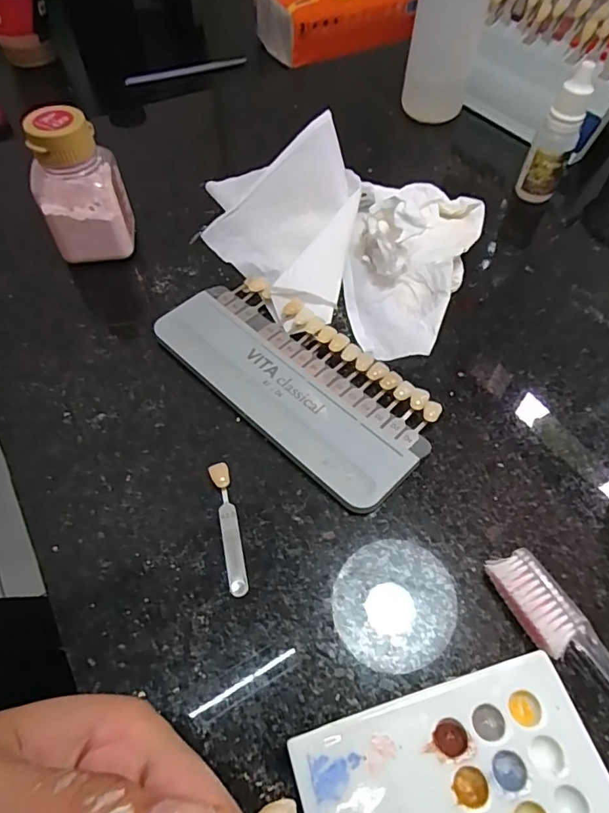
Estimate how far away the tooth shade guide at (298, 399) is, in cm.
24.8
